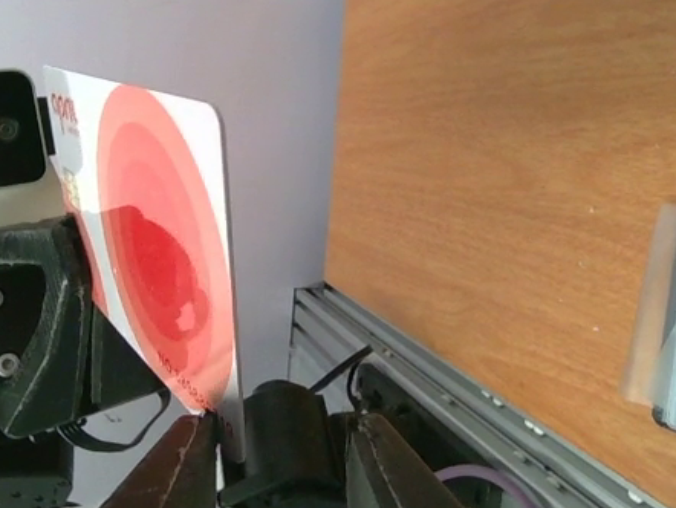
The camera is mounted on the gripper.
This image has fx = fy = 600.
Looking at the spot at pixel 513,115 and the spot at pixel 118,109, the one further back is the spot at pixel 513,115.
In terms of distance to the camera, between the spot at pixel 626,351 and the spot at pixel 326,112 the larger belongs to the spot at pixel 326,112.
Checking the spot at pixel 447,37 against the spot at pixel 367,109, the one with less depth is the spot at pixel 447,37.
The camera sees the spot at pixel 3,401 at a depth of 6.6 inches.
